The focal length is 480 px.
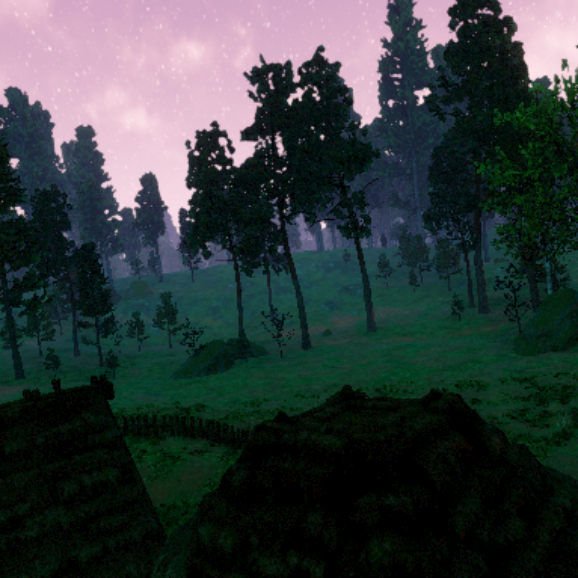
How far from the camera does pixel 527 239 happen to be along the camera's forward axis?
5447 centimetres

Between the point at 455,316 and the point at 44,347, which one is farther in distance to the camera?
the point at 44,347

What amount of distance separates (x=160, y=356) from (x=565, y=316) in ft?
166

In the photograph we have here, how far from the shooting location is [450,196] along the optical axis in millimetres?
67984

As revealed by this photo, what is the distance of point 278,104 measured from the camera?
6200cm

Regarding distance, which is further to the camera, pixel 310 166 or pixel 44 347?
pixel 44 347

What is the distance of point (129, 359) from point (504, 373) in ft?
162

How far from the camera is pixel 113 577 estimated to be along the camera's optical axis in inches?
475

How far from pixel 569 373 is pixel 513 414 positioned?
32.2 feet

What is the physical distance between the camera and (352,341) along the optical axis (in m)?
61.4

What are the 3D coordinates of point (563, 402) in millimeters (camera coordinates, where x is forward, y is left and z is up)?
(27456, -15854, -6552)

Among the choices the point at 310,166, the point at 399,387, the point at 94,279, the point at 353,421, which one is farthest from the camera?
the point at 94,279

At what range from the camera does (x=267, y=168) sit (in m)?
58.5

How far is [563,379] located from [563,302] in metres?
12.5

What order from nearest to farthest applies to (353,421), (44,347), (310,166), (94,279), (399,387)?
(353,421) < (399,387) < (310,166) < (94,279) < (44,347)

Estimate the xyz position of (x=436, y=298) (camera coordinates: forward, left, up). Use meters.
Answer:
(77.26, -23.74, -1.54)

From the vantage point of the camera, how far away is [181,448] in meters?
27.9

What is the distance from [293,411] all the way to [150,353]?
40821 millimetres

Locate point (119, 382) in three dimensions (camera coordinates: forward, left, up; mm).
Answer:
(56804, 19963, -11120)

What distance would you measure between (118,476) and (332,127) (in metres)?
60.9

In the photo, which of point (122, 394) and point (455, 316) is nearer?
point (122, 394)

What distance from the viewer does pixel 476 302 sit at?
7207 centimetres

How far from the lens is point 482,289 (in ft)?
217
